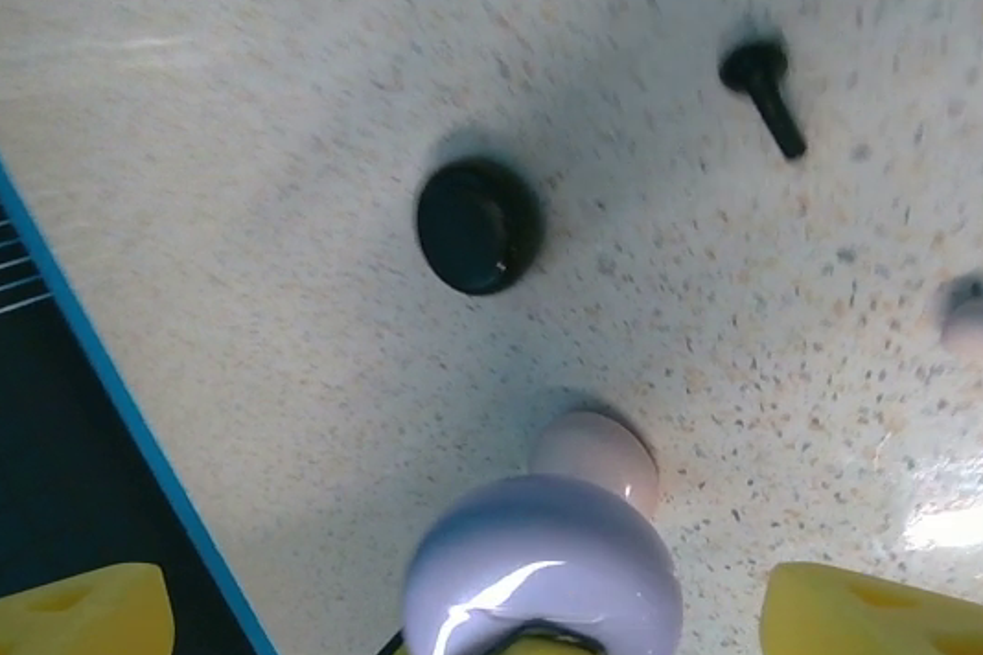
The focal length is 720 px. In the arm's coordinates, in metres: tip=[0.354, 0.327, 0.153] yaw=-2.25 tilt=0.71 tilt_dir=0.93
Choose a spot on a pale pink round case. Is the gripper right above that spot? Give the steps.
Pale pink round case: at (599, 457)
Where the gripper would land: (822, 264)
Gap right in the image ≈ -0.051 m
Gap up in the image ≈ -0.077 m
Image right, in the arm's axes = (cos(yaw), sin(yaw)) = (cos(-2.25), sin(-2.25)) = (-0.628, -0.778)
Image up, in the arm's axes = (-sin(yaw), cos(yaw)) = (0.778, -0.628)
Move = gap right * image right + gap up * image up = -0.051 * (-0.628, -0.778) + (-0.077) * (0.778, -0.628) = (-0.028, 0.088) m
Target = tip + move = (0.354, 0.327) + (-0.028, 0.088) = (0.326, 0.415) m
Distance to move = sqrt((-0.028)^2 + 0.088^2) = 0.092 m
Lined up (within 0.02 m)? 0.092 >= 0.02, so no
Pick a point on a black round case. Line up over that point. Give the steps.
Black round case: at (477, 225)
Where the gripper would land: (822, 264)
Gap right in the image ≈ -0.103 m
Gap up in the image ≈ -0.006 m (measured parallel to the ground, though from here the point appears above the landing spot)
Image right, in the arm's axes = (cos(yaw), sin(yaw)) = (cos(-2.25), sin(-2.25)) = (-0.628, -0.778)
Image up, in the arm's axes = (-sin(yaw), cos(yaw)) = (0.778, -0.628)
Move = gap right * image right + gap up * image up = -0.103 * (-0.628, -0.778) + (-0.006) * (0.778, -0.628) = (0.060, 0.084) m
Target = tip + move = (0.354, 0.327) + (0.060, 0.084) = (0.414, 0.411) m
Distance to move = sqrt(0.060^2 + 0.084^2) = 0.103 m
Lined up to begin with (within 0.02 m)? 0.103 >= 0.02, so no
